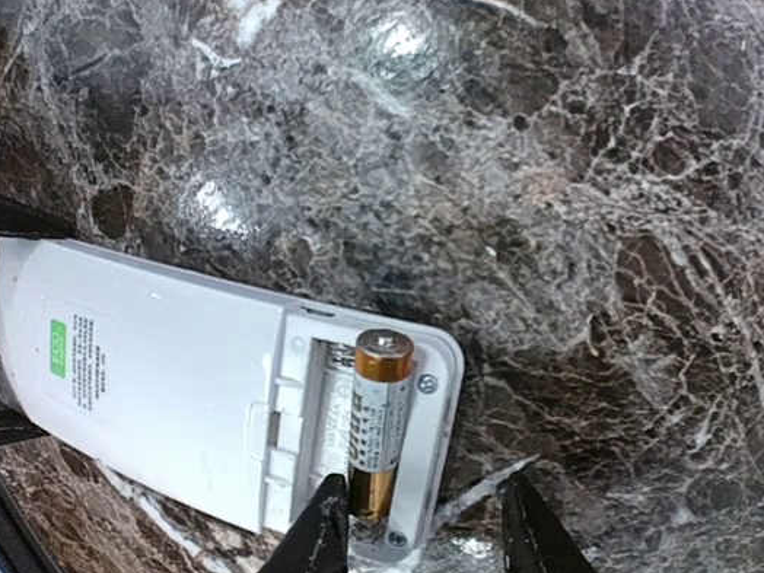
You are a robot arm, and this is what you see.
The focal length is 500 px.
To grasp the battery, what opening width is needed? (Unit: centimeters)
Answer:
1.0
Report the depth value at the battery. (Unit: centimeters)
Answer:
8.4
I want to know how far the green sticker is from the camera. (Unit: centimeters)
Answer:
10.4
